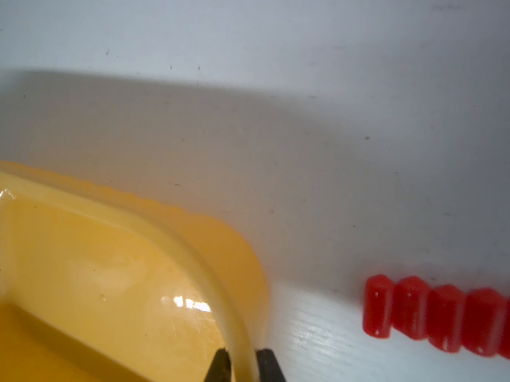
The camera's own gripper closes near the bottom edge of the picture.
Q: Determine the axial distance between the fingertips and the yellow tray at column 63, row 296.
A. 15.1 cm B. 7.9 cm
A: B.
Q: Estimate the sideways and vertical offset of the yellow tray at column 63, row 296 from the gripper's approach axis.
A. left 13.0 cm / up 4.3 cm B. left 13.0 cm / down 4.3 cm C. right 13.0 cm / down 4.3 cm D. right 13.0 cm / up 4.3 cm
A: B.
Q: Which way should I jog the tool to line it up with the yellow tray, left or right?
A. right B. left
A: B.
